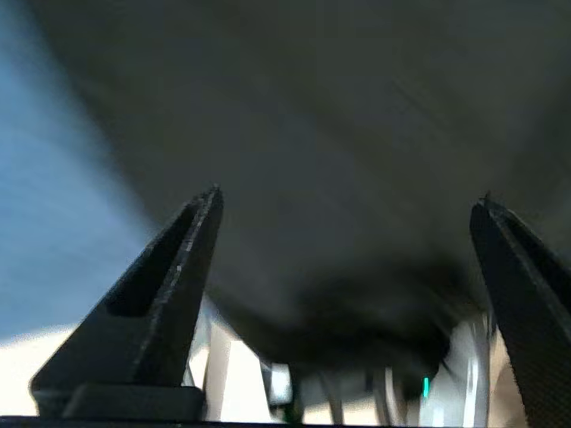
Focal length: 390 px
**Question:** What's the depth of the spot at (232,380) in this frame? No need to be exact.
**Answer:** 0.66 m

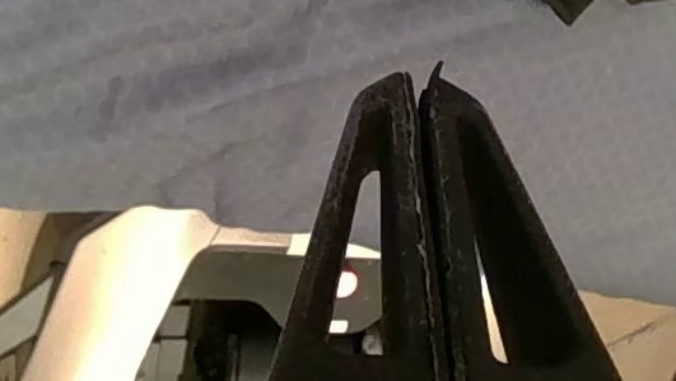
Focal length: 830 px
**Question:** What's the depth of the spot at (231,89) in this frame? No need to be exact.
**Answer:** 0.26 m

